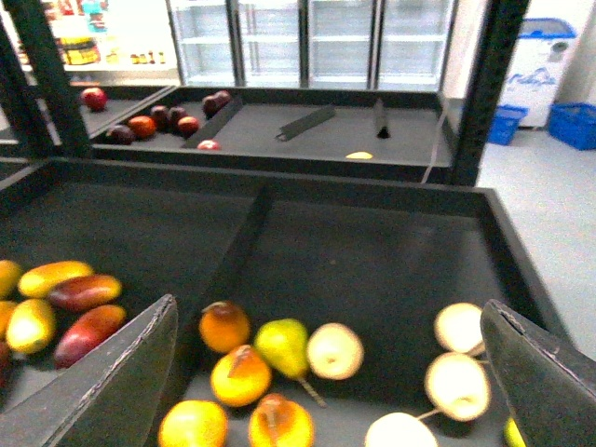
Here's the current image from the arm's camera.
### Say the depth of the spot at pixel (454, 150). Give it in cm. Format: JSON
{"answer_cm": 87}

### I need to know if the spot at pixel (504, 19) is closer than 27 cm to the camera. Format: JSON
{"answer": false}

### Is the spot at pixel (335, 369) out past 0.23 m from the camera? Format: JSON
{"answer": true}

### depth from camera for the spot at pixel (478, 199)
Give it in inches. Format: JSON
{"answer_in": 34}

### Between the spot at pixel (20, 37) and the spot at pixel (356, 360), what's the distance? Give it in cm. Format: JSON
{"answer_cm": 104}

